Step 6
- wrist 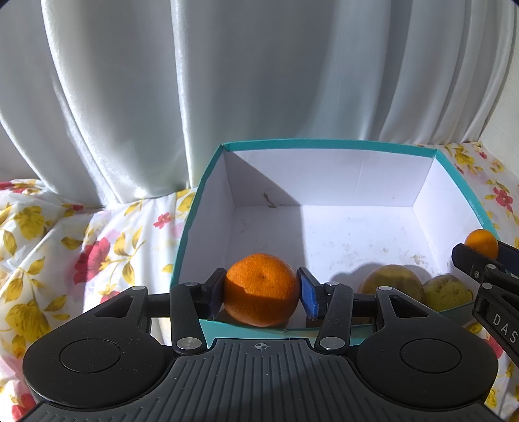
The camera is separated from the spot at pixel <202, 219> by 23.0 centimetres.
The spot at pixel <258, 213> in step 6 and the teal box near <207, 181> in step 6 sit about 11.2 centimetres from each other.
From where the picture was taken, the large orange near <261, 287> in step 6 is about 11.8 centimetres away.
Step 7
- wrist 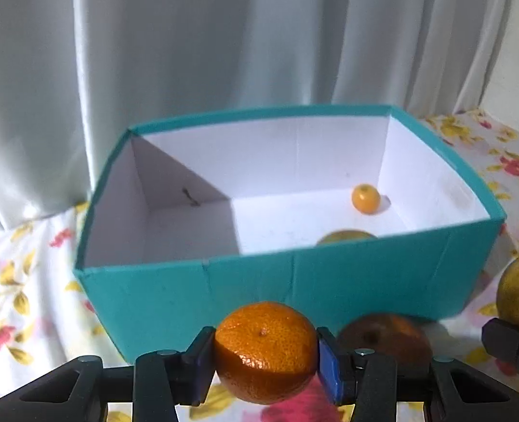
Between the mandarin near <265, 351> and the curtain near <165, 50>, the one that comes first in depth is the mandarin.
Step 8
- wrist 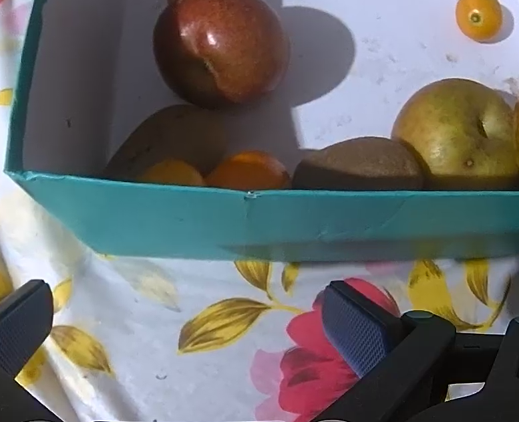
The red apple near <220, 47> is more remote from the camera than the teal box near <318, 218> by 5.2 centimetres.
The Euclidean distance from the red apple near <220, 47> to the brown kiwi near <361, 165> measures 8.2 centimetres.
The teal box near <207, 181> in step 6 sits 24.6 centimetres from the camera.
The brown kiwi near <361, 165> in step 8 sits 20.4 centimetres from the camera.
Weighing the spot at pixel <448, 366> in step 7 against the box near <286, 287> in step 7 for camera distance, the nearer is the spot at pixel <448, 366> in step 7.
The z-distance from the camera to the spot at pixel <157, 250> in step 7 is 35.1 centimetres.
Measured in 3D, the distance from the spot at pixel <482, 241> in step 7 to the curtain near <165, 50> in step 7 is 36.5 centimetres.
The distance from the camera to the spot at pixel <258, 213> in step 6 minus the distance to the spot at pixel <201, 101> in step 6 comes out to 6.3 centimetres.
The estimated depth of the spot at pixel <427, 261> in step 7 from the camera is 21.7 centimetres.
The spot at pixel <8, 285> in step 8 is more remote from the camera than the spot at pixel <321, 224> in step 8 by 6.1 centimetres.
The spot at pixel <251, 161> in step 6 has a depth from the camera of 29.3 centimetres.
